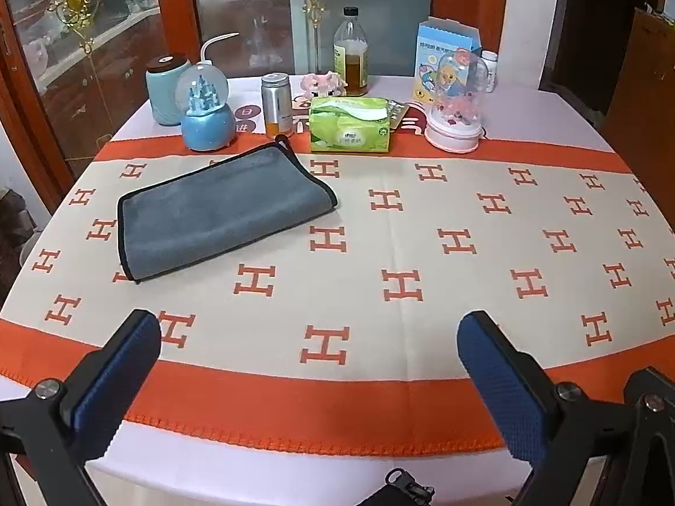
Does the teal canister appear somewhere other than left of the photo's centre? no
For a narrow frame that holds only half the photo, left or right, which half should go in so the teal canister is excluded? right
